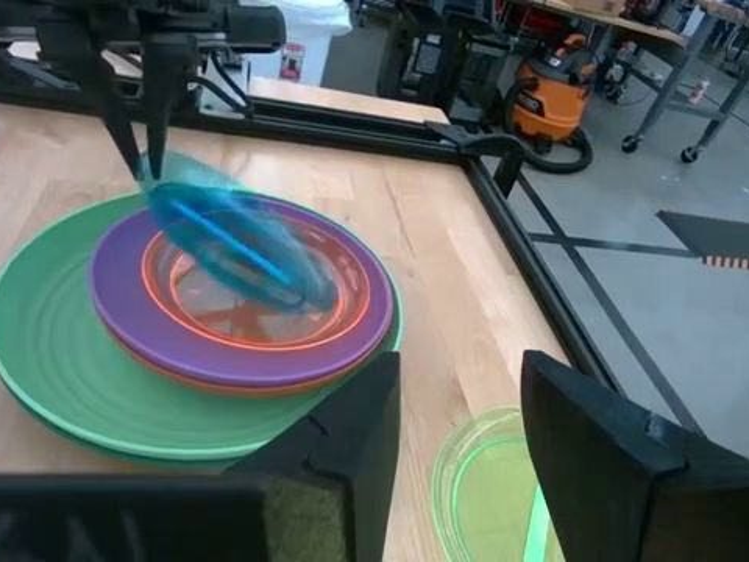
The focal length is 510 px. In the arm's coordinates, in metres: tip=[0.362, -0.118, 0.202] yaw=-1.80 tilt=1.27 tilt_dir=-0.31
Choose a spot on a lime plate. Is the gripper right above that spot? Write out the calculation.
Lime plate: pixel (124, 411)
Spot straight below the gripper: below the image
Offset right in the image ~ -0.130 m
Offset up in the image ~ 0.105 m
Image right, in the arm's axes = (cos(yaw), sin(yaw)) = (cos(-1.80), sin(-1.80)) = (-0.227, -0.974)
Image up, in the arm's axes = (-sin(yaw), cos(yaw)) = (0.974, -0.227)
Move = offset right * image right + offset up * image up = -0.130 * (-0.227, -0.974) + 0.105 * (0.974, -0.227) = (0.132, 0.103) m
Goal = tip + move = (0.362, -0.118) + (0.132, 0.103) = (0.494, -0.015) m
Distance to move = sqrt(0.132**2 + 0.103**2) = 0.167 m
Lined up (within 0.02 m)? 0.167 >= 0.02, so no
